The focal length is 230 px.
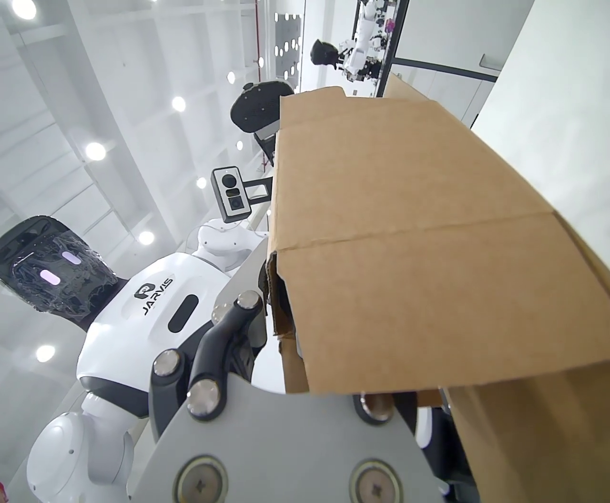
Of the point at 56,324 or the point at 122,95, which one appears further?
the point at 122,95

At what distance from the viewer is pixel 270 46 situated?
567.6cm

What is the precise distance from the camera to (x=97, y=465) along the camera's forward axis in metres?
0.28

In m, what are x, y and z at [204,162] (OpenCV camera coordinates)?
(-1.665, -1.494, 4.247)

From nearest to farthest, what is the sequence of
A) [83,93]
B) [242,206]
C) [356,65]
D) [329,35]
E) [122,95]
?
[242,206] < [356,65] < [83,93] < [122,95] < [329,35]

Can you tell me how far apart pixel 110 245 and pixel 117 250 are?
115 mm

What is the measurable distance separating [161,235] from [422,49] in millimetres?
3855

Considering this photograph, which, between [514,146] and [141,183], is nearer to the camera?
[514,146]

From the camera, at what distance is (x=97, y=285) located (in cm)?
43.2

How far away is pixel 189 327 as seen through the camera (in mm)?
365

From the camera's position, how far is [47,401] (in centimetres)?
238.1

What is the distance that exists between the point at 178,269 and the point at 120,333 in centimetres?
12.8

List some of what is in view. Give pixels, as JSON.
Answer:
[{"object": "carton", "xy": [404, 215]}]

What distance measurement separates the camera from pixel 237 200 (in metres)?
0.28

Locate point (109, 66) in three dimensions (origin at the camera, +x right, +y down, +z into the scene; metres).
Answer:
(-2.168, -2.090, 2.540)

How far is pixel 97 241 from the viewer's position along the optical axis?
2765mm

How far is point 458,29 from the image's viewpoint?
21.18 inches

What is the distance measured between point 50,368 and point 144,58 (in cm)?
400.6
